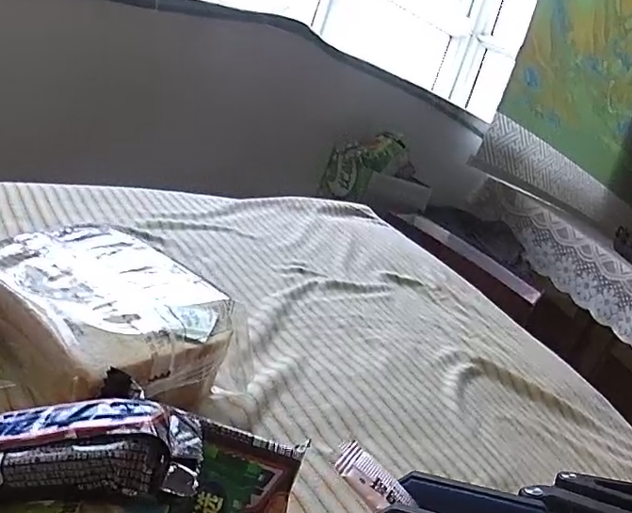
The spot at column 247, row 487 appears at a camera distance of 7 in.
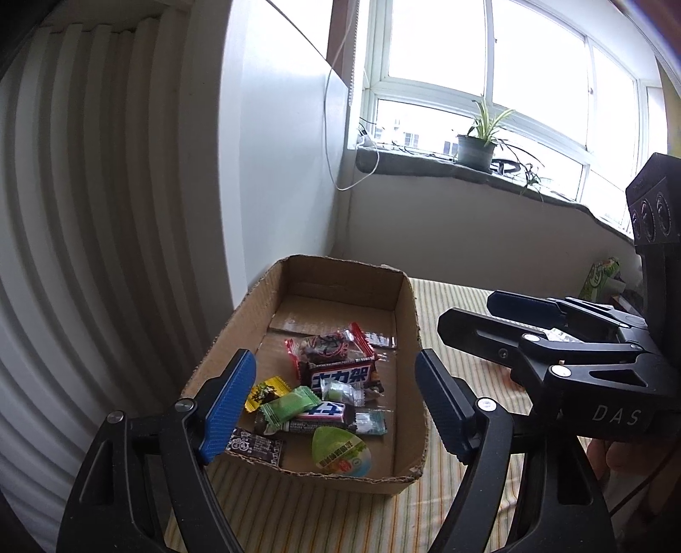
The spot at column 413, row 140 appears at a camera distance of 51 in.
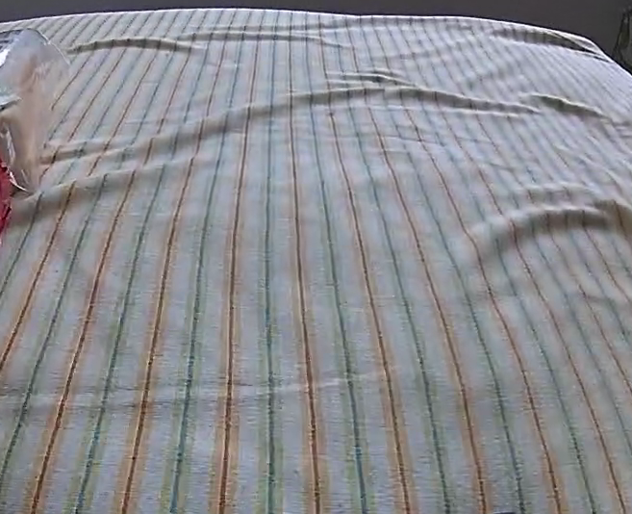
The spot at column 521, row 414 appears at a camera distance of 5 in.
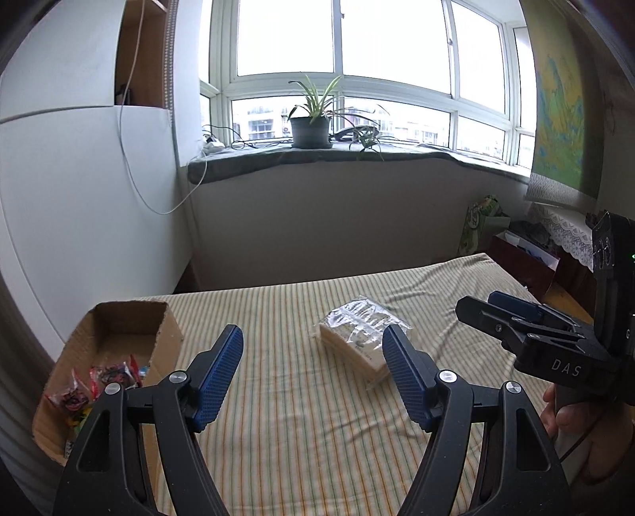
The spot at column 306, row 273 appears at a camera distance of 35 in.
